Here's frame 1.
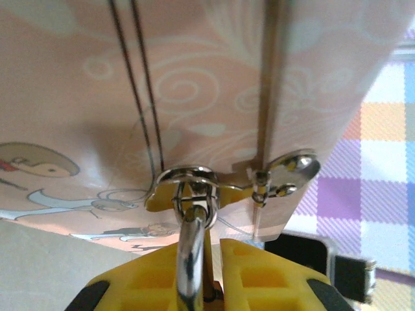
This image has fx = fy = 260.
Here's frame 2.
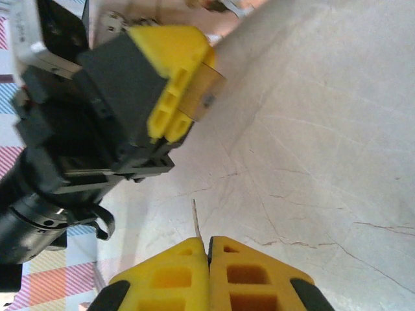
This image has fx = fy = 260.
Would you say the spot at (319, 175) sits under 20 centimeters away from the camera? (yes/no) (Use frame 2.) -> yes
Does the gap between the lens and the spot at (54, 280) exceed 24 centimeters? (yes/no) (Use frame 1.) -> no
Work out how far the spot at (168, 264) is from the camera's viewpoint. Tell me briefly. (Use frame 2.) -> Looks like 7.1 centimeters.
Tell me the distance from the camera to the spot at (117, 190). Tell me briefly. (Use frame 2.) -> Estimated at 50.6 centimeters.
